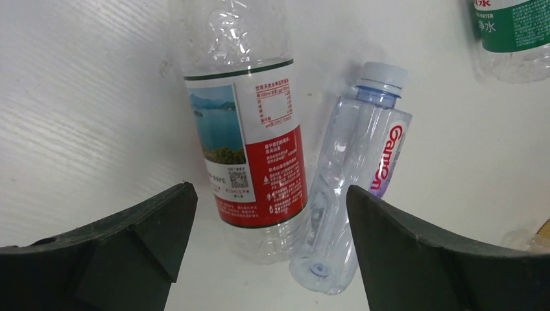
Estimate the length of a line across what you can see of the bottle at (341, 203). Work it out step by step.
True span ≈ 17.9 cm
Endpoints: (312, 289), (389, 65)
Span in pixels = √((389 − 312)² + (289 − 65)²) = 237 px
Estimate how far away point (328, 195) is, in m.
0.21
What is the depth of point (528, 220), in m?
0.41
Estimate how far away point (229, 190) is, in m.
0.16
